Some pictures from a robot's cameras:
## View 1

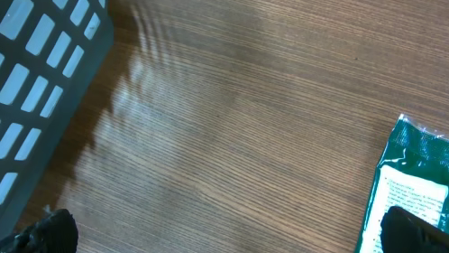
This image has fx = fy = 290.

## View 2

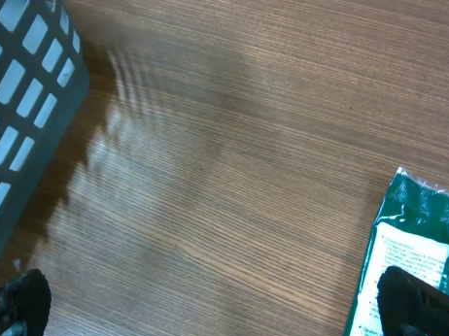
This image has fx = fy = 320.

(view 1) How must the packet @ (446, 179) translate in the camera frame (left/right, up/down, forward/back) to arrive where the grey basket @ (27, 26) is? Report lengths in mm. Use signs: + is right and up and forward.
(-302, 106, -53)

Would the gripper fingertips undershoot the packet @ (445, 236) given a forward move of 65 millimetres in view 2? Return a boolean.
true

